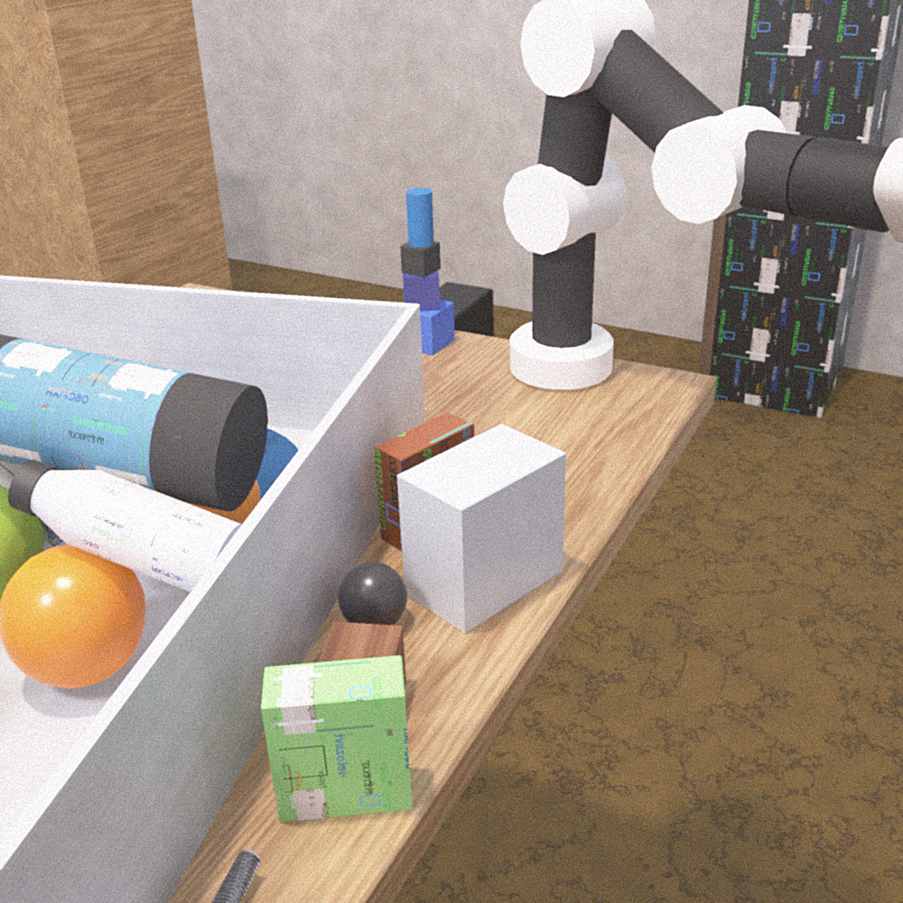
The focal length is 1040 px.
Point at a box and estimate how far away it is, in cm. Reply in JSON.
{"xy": [482, 525], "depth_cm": 61.3}
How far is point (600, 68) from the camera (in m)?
0.780
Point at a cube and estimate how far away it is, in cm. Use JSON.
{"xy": [422, 291], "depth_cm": 98.3}
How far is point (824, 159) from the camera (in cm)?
69.7
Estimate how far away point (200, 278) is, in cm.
265.5
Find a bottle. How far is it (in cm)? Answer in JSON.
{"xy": [123, 521], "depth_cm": 56.1}
